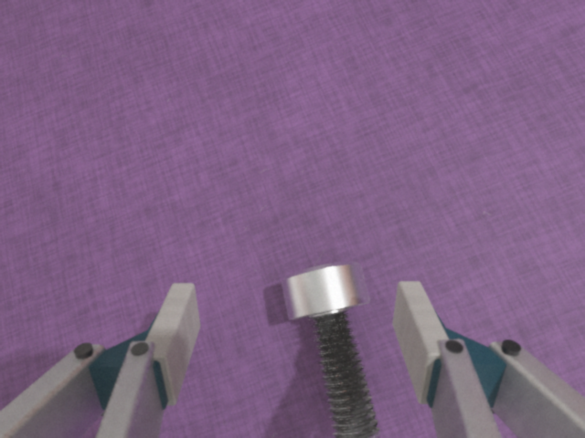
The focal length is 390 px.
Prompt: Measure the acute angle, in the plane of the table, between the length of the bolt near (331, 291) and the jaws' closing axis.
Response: around 79 deg

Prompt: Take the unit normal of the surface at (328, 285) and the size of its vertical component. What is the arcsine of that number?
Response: around 82 deg

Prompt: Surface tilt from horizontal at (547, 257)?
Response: around 0 deg

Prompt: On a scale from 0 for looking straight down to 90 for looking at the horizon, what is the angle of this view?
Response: around 16 deg

